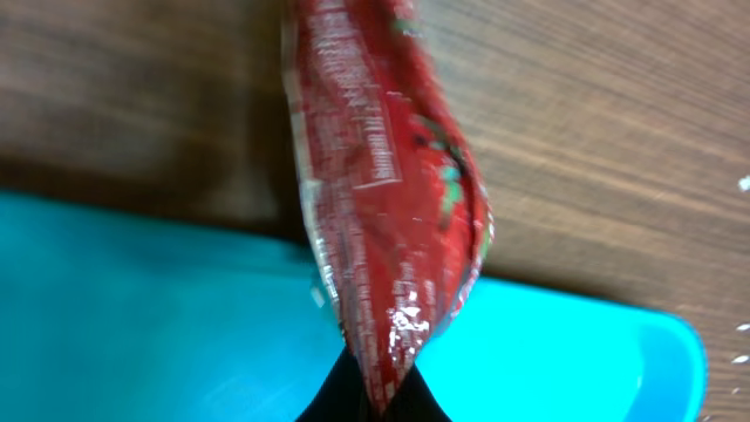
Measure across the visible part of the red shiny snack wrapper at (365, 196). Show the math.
Real span ~ 3.8 cm
Edges: (305, 215), (473, 164)
Span in pixels = sqrt((473 - 305)**2 + (215 - 164)**2) = 176 px
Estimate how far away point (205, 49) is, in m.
0.091
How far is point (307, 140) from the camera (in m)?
0.078
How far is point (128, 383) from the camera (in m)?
0.103
